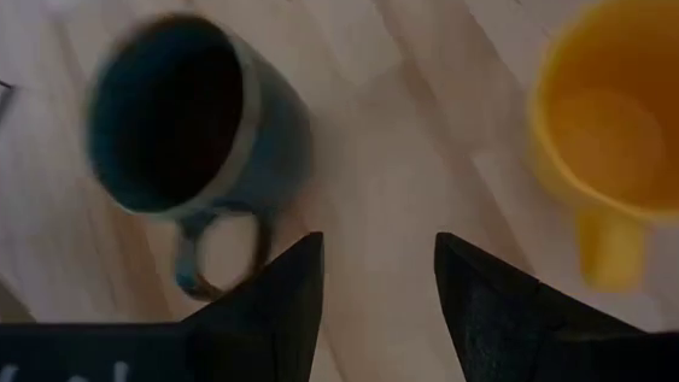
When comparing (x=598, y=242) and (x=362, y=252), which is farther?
(x=362, y=252)

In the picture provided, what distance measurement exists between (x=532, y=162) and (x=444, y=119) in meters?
0.059

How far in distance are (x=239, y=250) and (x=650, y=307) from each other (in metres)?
0.253

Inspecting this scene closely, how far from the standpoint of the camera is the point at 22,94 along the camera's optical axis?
38.3cm

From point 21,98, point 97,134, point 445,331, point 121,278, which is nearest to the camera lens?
point 97,134

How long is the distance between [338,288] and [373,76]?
14.5 centimetres

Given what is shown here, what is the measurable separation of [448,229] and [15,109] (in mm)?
421

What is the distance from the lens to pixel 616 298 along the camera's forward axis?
0.207 metres

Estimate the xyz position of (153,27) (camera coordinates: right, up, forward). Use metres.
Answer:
(-0.091, 0.080, 0.192)

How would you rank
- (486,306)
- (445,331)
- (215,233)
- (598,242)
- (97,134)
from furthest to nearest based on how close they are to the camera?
(215,233) → (445,331) → (97,134) → (598,242) → (486,306)

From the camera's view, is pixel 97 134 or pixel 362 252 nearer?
pixel 97 134

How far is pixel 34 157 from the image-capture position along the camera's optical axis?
367 millimetres

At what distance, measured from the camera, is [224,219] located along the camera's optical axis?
11.49 inches

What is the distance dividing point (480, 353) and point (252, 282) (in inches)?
1.92

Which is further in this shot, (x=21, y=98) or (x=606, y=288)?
(x=21, y=98)

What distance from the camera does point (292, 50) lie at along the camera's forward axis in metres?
0.290

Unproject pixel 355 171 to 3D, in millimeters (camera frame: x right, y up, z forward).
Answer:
(11, 13, 264)

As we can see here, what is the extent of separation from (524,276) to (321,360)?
0.209 metres

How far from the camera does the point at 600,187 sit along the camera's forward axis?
0.211 meters

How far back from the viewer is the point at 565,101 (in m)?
0.221

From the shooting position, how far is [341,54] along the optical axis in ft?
0.905

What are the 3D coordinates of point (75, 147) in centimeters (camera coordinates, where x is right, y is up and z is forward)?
(-23.5, 3.9, 35.2)

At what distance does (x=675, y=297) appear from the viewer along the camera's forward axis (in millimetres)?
198
